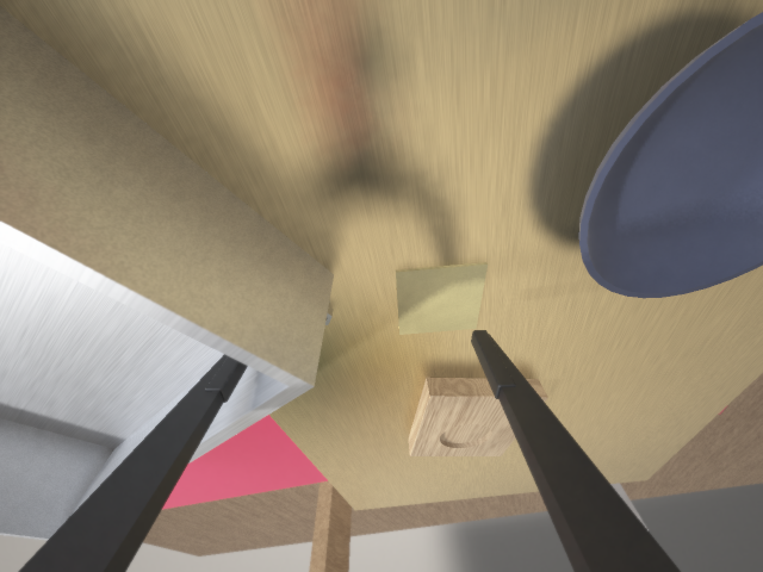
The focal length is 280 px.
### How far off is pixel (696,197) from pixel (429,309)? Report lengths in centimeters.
13

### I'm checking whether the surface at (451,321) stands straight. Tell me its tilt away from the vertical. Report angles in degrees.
90

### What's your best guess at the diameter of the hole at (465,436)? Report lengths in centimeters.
5

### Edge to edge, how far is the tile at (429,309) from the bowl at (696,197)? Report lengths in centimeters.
4

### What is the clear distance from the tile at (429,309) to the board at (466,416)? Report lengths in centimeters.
5

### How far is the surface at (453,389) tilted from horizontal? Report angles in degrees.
90

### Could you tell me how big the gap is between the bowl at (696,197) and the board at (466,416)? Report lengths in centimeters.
10

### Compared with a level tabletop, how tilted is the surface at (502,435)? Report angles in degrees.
0

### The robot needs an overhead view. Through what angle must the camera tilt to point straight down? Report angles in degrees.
38

